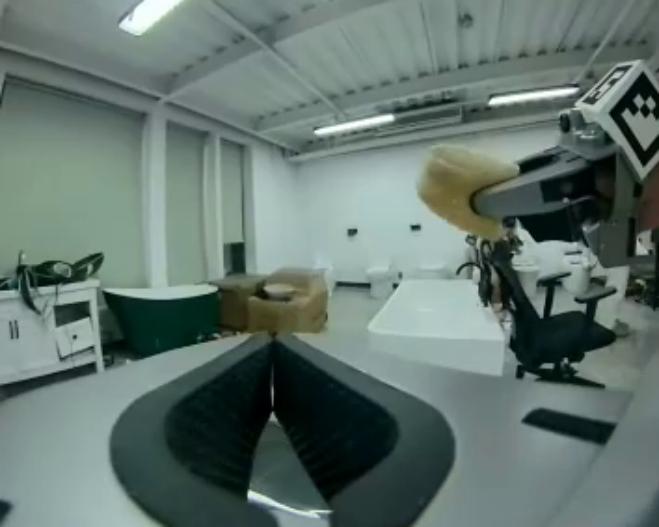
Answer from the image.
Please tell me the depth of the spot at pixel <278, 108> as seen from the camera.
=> 3.61 metres
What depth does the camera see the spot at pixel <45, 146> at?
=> 1.48 metres
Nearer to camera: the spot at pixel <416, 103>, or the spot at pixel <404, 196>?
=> the spot at pixel <416, 103>
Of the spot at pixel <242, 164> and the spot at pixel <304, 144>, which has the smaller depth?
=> the spot at pixel <242, 164>
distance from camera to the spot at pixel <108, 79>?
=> 1.70 metres
